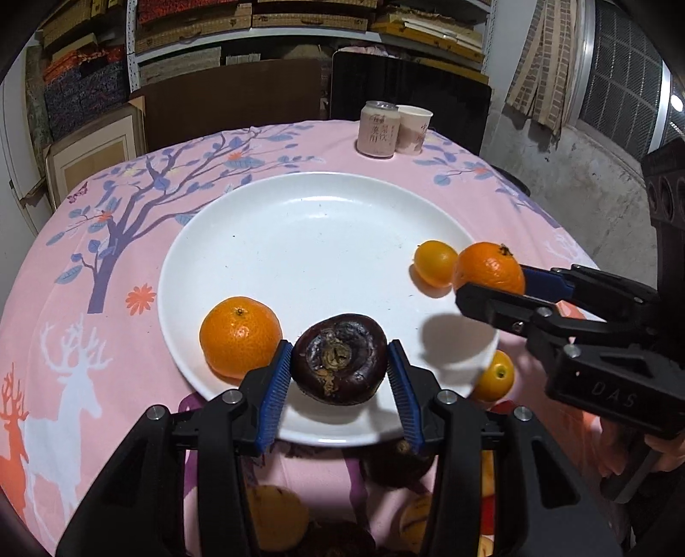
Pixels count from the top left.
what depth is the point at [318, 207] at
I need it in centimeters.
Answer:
around 26.7 centimeters
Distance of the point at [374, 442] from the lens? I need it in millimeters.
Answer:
around 105 millimeters
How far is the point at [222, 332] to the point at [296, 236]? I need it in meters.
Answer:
around 0.137 meters
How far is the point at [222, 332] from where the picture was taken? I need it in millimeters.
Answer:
around 123 millimeters
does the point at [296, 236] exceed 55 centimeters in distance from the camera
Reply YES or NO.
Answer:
NO
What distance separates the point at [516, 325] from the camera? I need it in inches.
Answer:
around 3.6 inches
